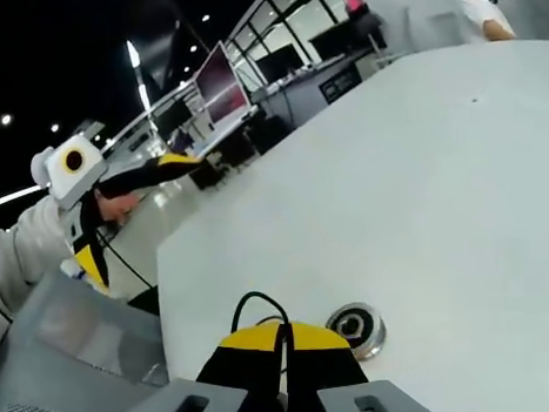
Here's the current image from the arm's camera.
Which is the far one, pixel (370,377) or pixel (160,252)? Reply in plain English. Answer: Pixel (160,252) is more distant.
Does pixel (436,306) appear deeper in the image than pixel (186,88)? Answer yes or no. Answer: No.
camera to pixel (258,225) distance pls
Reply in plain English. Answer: Approximately 37.3 centimeters.
